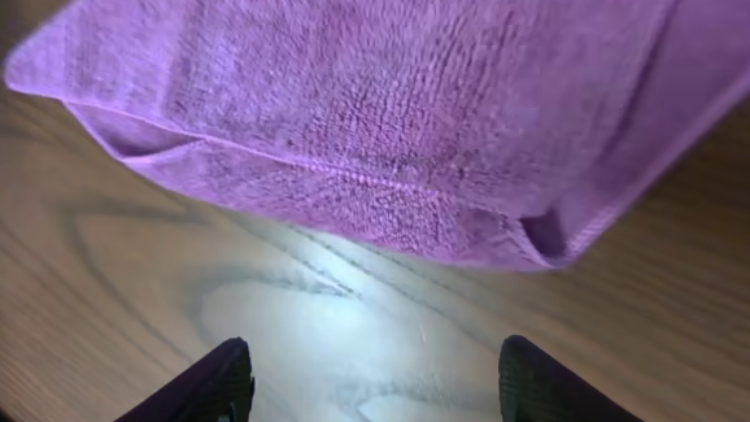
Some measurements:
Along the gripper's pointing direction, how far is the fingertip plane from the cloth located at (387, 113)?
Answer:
About 0.09 m.
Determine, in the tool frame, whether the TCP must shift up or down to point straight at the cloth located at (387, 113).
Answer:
Up.
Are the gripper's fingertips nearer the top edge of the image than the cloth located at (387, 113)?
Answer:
No.
